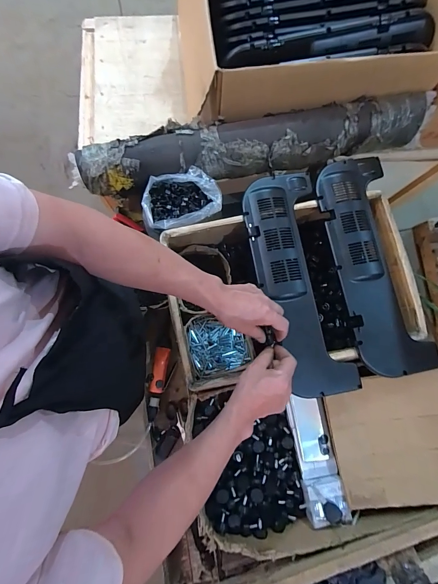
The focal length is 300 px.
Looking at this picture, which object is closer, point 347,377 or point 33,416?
point 33,416

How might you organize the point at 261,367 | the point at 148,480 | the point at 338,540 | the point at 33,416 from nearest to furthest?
the point at 33,416
the point at 148,480
the point at 261,367
the point at 338,540

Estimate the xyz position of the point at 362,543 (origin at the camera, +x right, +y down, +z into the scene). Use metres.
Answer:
(0.279, 0.488, 0.618)

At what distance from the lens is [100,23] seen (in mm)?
932

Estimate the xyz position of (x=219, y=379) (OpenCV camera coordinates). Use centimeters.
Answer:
(0.0, 17.7, 62.3)

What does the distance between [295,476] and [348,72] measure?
90.5cm

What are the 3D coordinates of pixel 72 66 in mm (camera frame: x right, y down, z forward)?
(-855, -1315, 1698)

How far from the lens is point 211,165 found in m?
0.706

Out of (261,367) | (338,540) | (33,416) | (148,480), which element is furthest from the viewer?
(338,540)

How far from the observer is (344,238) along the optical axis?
2.178ft

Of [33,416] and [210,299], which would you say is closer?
[33,416]

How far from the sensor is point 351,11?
0.655 meters

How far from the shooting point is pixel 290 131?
0.690 meters

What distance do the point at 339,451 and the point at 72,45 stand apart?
2.354m

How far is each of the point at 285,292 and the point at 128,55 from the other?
3.002ft

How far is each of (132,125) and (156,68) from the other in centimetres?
21.6

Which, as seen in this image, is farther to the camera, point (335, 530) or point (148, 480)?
point (335, 530)

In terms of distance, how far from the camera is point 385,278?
26.14 inches

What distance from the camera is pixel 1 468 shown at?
0.811 ft

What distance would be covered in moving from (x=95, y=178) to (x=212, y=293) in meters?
0.420

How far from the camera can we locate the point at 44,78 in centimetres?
168.8

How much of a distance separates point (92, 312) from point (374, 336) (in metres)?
0.552

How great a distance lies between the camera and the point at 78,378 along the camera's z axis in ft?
1.153
